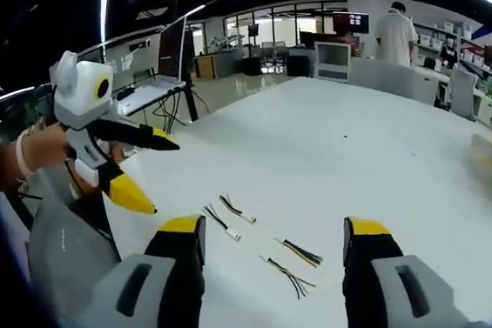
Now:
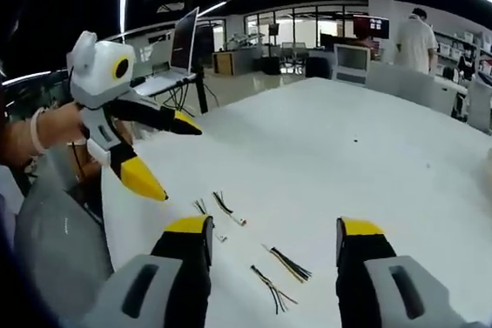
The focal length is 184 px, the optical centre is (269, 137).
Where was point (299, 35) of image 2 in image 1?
[278, 34]
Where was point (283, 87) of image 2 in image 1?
[269, 88]
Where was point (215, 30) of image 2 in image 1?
[194, 33]
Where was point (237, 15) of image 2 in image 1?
[216, 17]
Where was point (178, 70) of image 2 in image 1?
[167, 78]
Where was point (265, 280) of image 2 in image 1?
[282, 270]
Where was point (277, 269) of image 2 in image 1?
[291, 258]
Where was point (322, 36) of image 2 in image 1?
[302, 33]
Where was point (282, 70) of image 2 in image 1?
[263, 69]
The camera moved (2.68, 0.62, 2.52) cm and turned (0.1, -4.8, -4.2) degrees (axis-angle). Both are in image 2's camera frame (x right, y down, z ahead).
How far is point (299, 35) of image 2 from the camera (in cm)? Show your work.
In image 1: (278, 34)
Lens distortion: too large to triangulate
Estimated depth: about 513.3 cm
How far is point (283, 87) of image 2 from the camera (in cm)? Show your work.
In image 1: (269, 88)
Lens distortion: small
Corrected for the turn = (269, 88) rotated by (-0.1, 4.8, 4.2) degrees = (288, 89)
Disparity in x = 288 - 283 = 5 px, too small to triangulate
Estimated depth: about 90.2 cm
